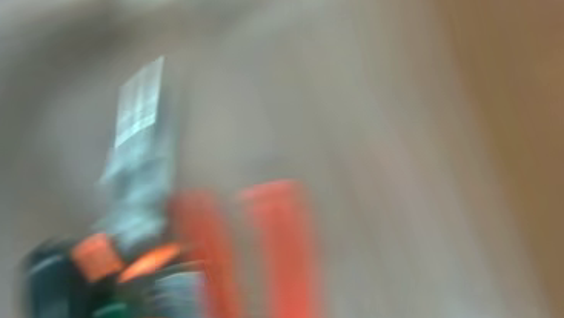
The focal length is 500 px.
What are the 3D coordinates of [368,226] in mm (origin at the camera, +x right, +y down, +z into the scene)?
(39, 31, 230)

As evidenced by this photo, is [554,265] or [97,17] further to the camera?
[554,265]

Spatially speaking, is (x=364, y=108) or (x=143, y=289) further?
(x=364, y=108)

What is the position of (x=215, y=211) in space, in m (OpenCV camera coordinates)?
(-0.030, 0.023, 0.220)

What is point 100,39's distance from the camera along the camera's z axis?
21.2 centimetres

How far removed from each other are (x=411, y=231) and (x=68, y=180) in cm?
15.5

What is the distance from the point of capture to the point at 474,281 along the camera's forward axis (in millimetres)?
238

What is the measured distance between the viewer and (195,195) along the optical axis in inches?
8.59

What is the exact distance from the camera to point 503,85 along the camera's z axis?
0.240 m

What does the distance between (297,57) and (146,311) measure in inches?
4.96

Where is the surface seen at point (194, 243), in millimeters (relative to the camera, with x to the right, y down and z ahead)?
(-39, 37, 217)

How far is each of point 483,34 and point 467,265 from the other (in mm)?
108

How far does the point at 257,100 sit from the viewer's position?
222 millimetres

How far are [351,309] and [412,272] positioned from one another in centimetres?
3.3

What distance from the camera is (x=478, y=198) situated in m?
0.238

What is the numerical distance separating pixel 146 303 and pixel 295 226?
0.072m

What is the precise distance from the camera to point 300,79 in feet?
0.739

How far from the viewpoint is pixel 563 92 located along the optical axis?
0.802ft

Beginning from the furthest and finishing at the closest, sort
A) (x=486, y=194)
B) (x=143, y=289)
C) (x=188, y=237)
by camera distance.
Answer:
(x=486, y=194) > (x=188, y=237) > (x=143, y=289)

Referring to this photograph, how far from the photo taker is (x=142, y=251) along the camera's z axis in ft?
0.677

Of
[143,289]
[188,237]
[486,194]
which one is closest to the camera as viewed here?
[143,289]

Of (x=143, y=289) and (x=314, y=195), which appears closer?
(x=143, y=289)

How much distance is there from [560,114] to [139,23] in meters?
0.200
